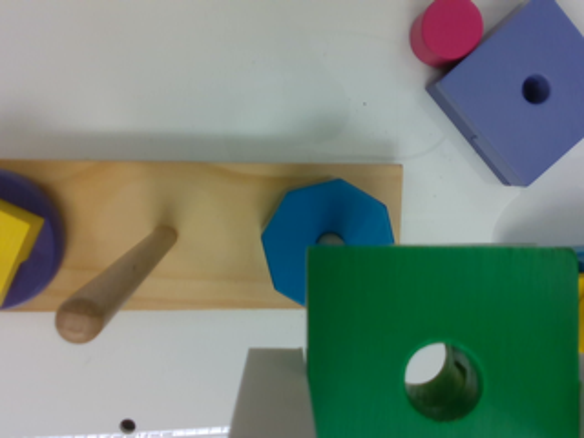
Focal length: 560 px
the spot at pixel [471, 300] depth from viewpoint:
11 centimeters
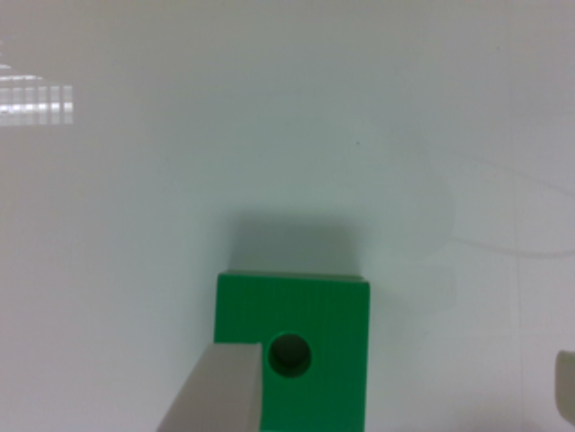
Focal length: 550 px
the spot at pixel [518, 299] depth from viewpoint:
24 centimeters
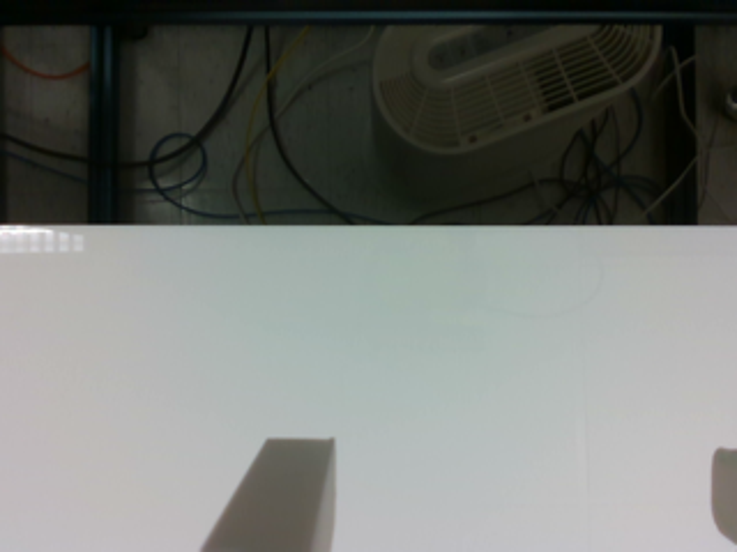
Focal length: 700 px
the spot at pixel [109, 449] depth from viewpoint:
45 centimeters
